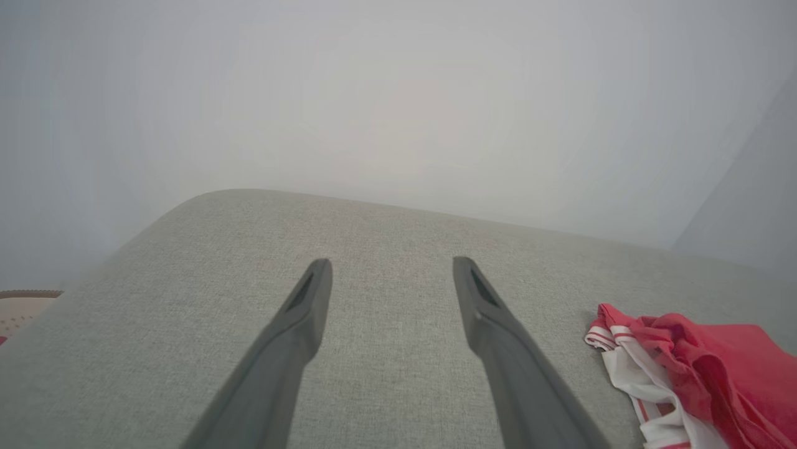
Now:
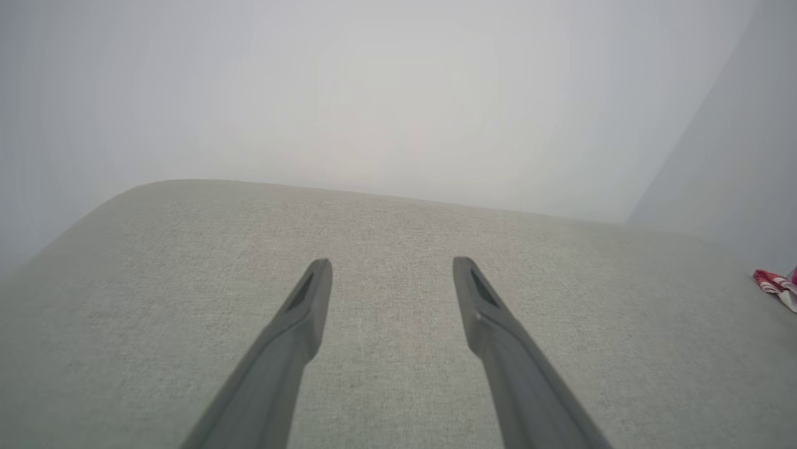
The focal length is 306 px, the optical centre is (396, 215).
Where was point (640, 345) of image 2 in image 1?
hidden
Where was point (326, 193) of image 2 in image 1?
[370, 206]
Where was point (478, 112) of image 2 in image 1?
[518, 132]
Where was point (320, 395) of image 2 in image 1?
[366, 387]
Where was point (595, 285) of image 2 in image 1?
[633, 308]
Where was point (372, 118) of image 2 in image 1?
[414, 136]
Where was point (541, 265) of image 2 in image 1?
[578, 285]
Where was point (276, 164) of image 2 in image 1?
[323, 177]
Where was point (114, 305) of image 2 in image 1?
[192, 295]
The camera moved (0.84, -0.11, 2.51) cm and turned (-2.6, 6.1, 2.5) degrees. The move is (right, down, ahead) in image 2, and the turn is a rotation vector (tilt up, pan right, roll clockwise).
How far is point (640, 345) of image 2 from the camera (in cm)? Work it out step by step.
Match in image 1: hidden, so can't triangulate
Estimated depth ≈ 26.3 cm
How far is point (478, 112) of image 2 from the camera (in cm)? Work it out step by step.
Match in image 1: (518, 132)
Lens distortion: small
With the camera's turn undone = (518, 132) rotated by (2.6, -6.1, -2.5) degrees = (479, 116)
Parallax in y = 116 - 112 = 4 px, too small to triangulate
Estimated depth ≈ 56.8 cm
